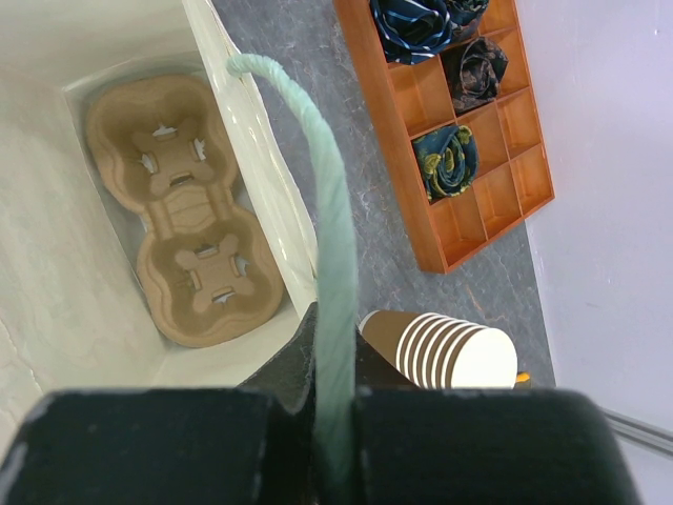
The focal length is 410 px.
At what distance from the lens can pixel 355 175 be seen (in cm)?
49.3

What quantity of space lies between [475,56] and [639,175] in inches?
10.66

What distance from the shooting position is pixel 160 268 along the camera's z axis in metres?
0.332

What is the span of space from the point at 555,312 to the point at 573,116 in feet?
1.099

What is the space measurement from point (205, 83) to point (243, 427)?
0.351 meters

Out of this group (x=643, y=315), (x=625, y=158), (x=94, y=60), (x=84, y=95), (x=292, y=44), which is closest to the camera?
(x=94, y=60)

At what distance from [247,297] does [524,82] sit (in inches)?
19.96

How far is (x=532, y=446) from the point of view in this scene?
31 mm

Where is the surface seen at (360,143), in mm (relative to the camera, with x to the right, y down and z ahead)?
(31, -132, 494)

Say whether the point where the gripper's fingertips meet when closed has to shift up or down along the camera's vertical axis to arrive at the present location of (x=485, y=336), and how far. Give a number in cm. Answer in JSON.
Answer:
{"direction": "down", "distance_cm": 5.5}

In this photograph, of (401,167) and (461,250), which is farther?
(461,250)

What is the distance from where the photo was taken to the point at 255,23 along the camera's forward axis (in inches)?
16.39

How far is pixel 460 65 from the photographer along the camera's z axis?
0.482 meters

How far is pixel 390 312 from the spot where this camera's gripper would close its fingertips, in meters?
0.356

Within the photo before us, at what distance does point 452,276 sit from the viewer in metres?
0.594

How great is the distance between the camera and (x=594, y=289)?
2.109ft

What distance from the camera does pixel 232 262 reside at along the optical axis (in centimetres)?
35.7

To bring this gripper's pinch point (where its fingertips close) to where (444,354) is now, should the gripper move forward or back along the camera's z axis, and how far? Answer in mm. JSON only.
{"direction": "forward", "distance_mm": 226}

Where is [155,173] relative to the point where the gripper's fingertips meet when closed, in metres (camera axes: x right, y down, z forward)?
(-0.148, -0.088, 0.193)

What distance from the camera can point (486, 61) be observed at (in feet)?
1.640

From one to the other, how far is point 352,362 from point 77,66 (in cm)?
31.4

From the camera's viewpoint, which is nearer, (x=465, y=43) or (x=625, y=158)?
(x=465, y=43)

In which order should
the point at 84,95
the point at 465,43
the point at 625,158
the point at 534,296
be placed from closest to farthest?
the point at 84,95
the point at 465,43
the point at 625,158
the point at 534,296

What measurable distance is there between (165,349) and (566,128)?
0.591m

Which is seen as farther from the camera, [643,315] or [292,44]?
[643,315]

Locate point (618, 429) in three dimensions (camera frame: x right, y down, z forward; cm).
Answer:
(47.3, 29.3, 67.6)

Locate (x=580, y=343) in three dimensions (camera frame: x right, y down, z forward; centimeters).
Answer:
(42.4, 15.5, 70.1)
